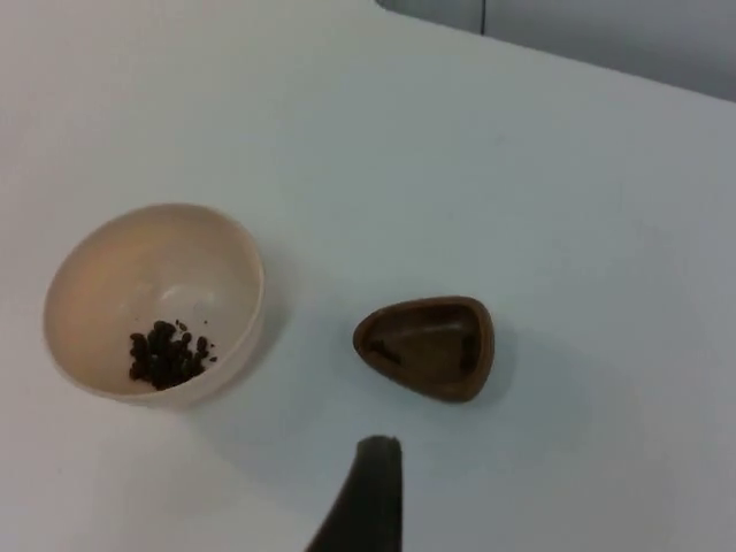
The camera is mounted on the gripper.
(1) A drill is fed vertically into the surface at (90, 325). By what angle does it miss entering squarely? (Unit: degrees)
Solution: 69°.
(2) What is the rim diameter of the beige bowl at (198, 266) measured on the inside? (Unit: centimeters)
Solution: 14 cm.
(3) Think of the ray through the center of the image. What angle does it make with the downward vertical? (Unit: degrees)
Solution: 33°.
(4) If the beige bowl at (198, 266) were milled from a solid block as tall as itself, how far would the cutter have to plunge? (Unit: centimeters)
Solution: 7 cm.
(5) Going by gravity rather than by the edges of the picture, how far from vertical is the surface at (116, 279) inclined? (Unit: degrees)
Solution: 20°.
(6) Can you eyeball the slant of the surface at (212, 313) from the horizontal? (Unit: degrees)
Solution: 4°.
